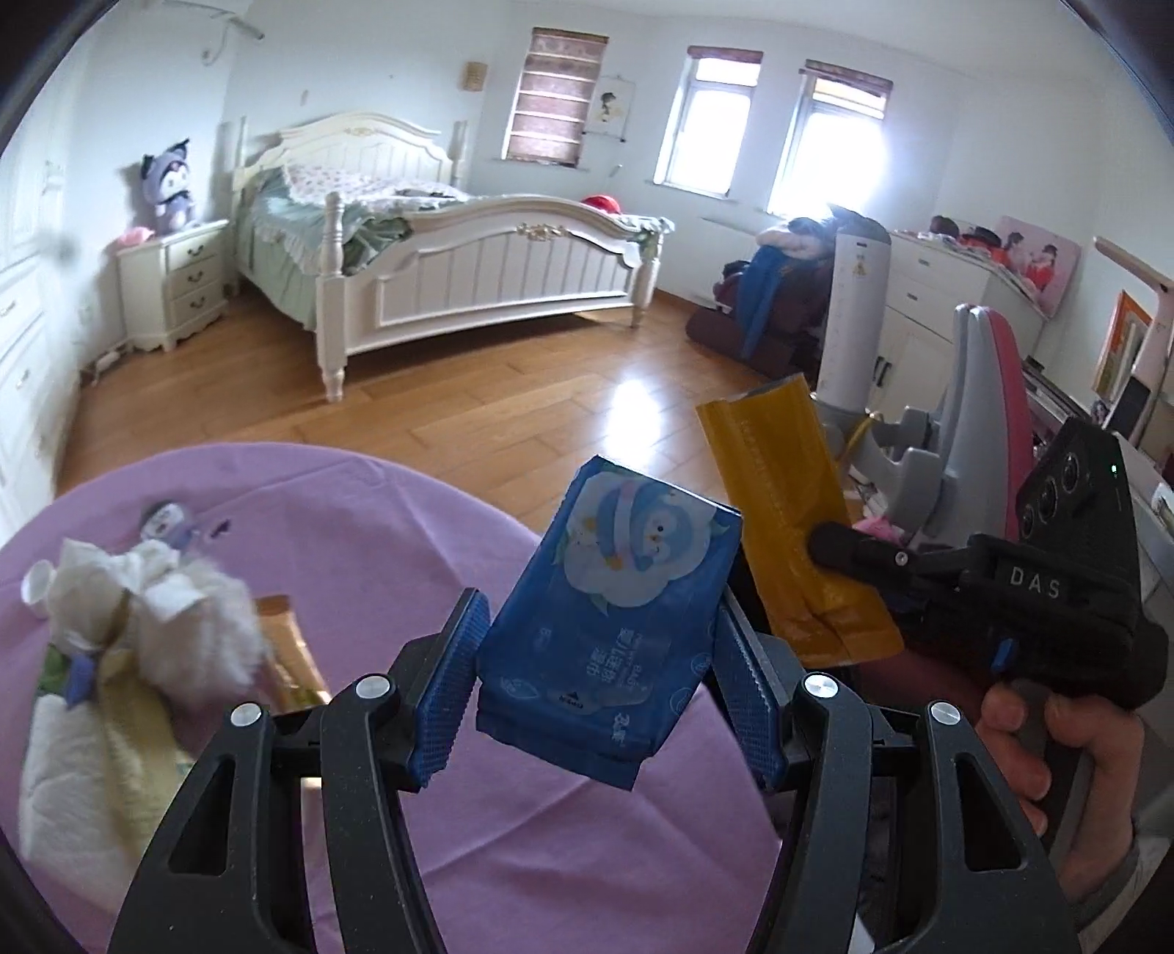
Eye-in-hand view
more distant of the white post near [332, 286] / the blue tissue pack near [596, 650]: white post
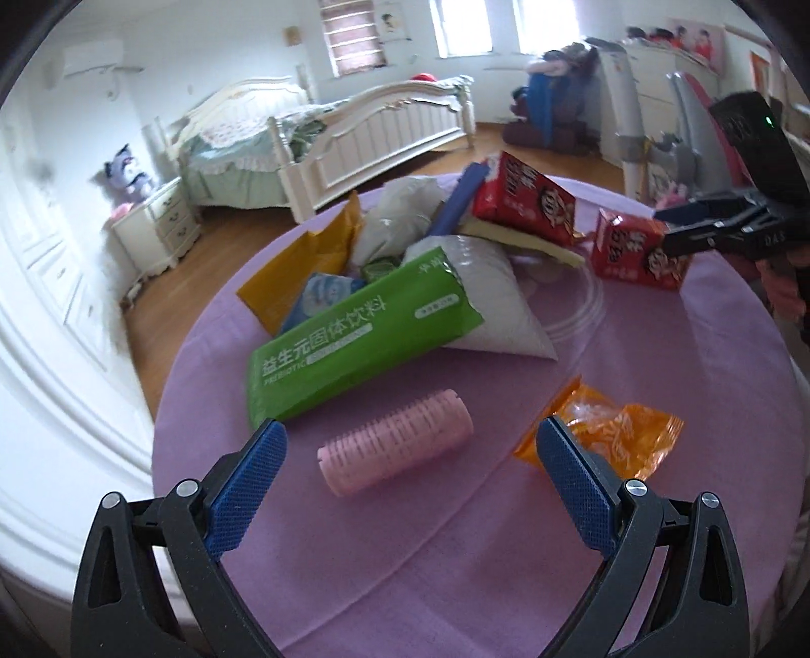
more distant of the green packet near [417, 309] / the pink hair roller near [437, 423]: green packet
